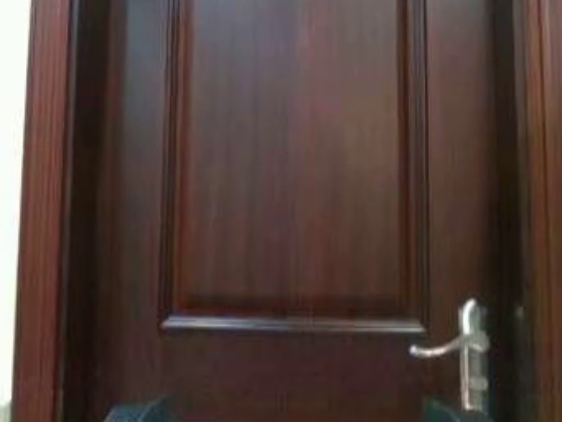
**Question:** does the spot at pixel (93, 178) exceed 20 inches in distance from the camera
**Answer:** yes

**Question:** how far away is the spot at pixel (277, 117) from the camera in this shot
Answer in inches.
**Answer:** 36.1

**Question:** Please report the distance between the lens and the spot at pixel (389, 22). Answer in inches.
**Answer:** 36.2

